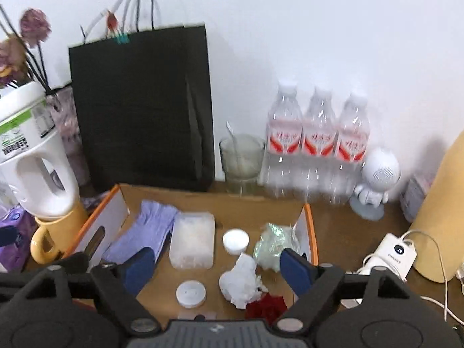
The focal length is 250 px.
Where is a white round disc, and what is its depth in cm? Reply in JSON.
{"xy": [191, 293], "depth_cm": 31.9}
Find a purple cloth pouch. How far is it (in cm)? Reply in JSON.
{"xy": [147, 229], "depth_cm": 40.2}
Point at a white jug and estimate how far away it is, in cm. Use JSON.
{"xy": [28, 156], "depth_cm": 28.3}
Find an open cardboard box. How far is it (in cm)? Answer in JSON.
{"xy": [119, 211], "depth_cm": 42.7}
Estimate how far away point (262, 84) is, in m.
0.418
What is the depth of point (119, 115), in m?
0.401
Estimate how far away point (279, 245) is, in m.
0.330
